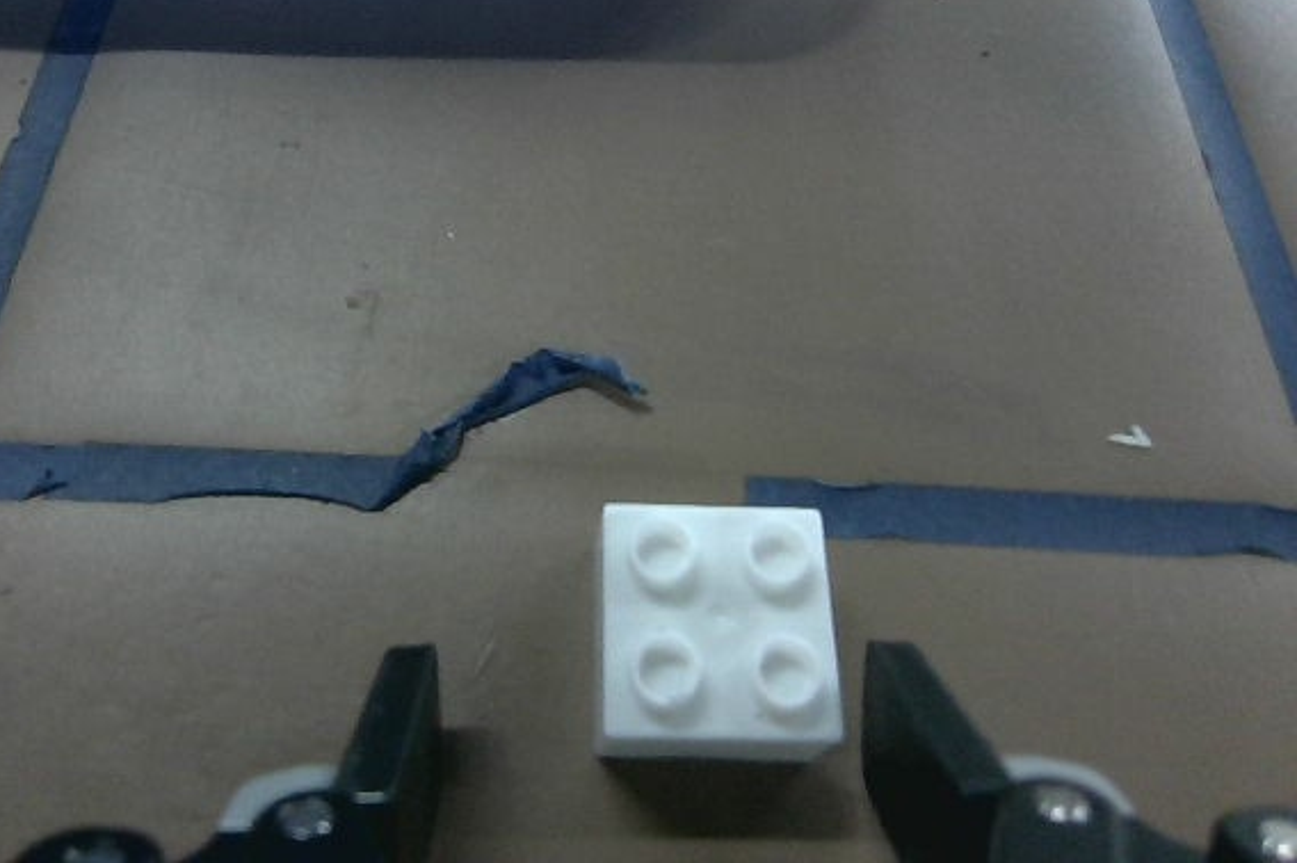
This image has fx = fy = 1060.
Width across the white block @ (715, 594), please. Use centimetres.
3.2
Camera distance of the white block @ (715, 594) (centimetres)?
14.8
